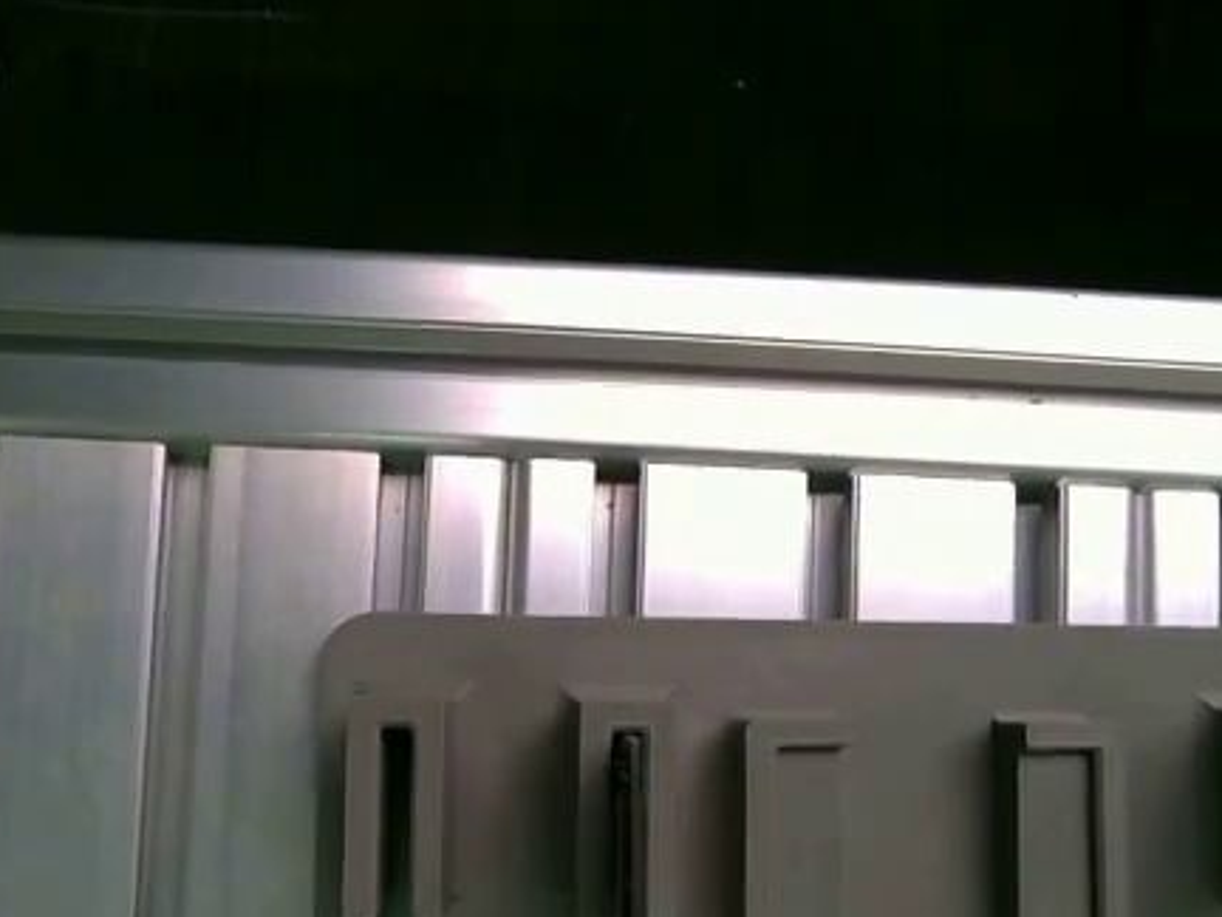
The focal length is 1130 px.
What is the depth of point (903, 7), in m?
1.01
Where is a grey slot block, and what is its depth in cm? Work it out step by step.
Pixel: (1062, 839)
Edge pixels: (1002, 896), (1126, 892)
Size in the image = sqrt((1126 - 1002)**2 + (896 - 892)**2) = 124 px
True size ~ 2.0 cm
Depth = focal length * true size / size in the image = 1130 * 2.0 / 124 = 18.2 cm
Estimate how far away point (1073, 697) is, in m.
0.20
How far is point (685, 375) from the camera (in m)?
0.21
